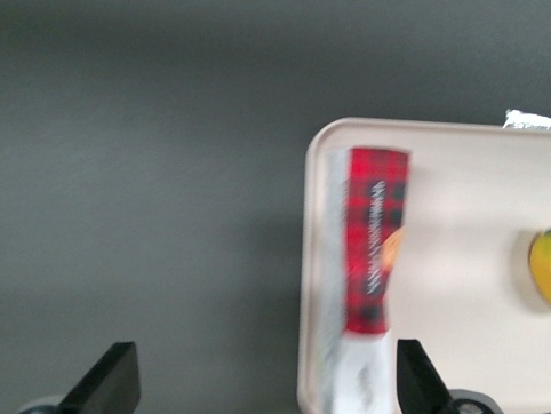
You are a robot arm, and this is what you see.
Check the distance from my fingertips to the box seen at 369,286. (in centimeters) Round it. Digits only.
13
